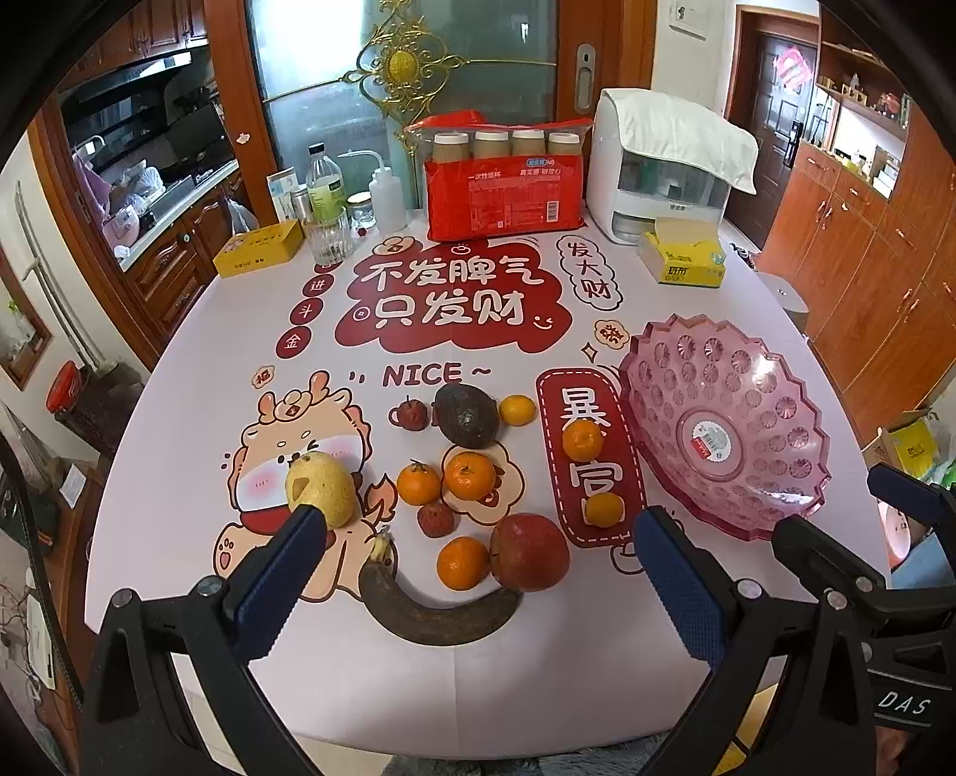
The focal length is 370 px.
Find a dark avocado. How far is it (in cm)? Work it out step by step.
Location: (466, 413)
Edges: (434, 409), (498, 423)
Size in the image = √((498 - 434)² + (423 - 409)²) = 66 px
Physical size ≈ 6.2 cm
Distance = focal length · physical size / size in the image = 370 · 6.2 / 66 = 34.8 cm
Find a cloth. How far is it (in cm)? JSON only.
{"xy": [658, 125], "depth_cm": 39.4}
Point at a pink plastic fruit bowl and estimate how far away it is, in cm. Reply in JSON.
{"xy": [725, 427], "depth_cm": 36.3}
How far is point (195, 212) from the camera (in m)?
1.153
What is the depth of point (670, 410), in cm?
37.3
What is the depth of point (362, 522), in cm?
32.2
